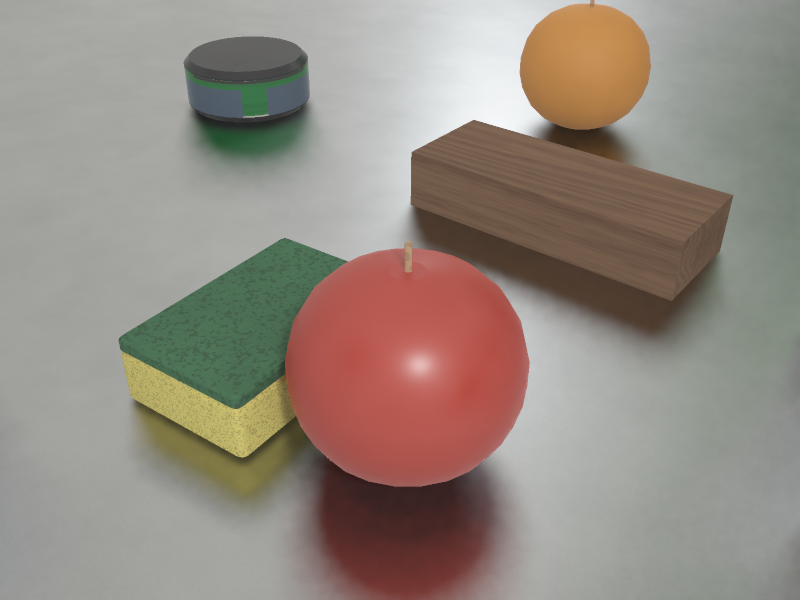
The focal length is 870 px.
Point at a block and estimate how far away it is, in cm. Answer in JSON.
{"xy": [572, 205], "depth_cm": 42.0}
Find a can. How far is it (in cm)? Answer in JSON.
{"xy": [247, 78], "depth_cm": 56.7}
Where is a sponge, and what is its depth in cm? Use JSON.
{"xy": [227, 348], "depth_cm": 32.5}
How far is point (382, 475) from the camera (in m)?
0.280
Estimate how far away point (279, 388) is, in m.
0.321
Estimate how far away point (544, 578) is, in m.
0.275
